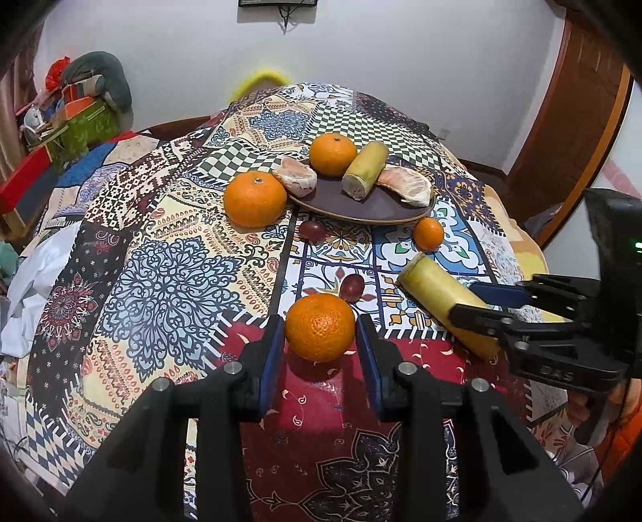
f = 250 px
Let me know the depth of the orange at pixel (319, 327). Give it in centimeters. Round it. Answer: 11 centimeters.
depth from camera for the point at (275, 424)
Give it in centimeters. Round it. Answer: 12 centimeters.
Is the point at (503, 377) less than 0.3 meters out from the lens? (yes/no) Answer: Yes.
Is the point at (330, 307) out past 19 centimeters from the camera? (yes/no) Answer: No.
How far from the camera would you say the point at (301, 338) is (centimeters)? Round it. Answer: 11 centimeters.
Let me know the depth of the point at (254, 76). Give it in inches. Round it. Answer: 42 inches.
